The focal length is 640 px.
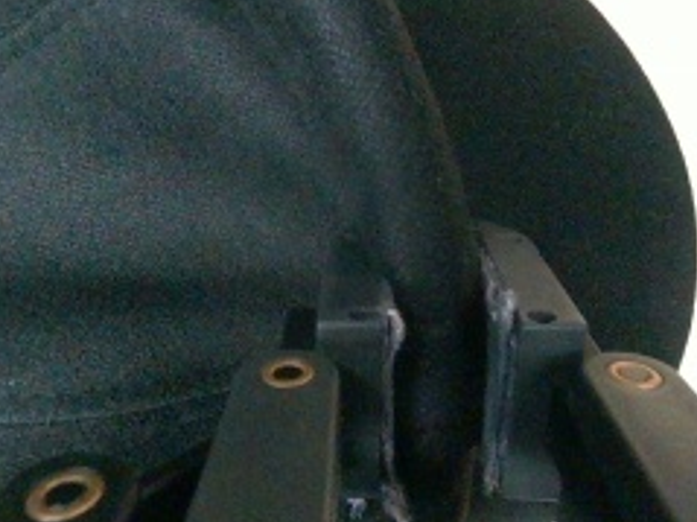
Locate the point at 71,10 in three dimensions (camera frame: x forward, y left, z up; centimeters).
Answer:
(14.6, 6.4, 5.8)

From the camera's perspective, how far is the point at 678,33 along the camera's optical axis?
18.5 centimetres

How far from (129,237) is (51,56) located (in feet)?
0.151

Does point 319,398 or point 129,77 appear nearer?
point 319,398

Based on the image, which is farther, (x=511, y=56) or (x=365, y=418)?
(x=511, y=56)

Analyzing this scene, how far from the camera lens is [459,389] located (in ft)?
0.312

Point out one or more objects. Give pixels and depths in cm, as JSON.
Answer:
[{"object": "dark cloth brim", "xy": [106, 118], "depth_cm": 15.0}]

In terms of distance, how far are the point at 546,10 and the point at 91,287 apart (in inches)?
4.87

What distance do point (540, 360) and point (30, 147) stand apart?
0.130 m

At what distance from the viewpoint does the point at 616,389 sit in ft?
0.229

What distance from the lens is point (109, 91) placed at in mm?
149

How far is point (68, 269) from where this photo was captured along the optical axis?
0.504 ft

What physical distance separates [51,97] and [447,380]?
11.6 cm

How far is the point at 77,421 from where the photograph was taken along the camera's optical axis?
15.4cm

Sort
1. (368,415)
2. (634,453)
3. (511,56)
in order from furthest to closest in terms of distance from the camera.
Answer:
(511,56) > (368,415) > (634,453)

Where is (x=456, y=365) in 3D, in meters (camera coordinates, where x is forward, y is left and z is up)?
(0.095, -0.016, -0.016)

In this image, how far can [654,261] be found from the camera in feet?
0.485

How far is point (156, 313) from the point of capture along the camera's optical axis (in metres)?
0.155
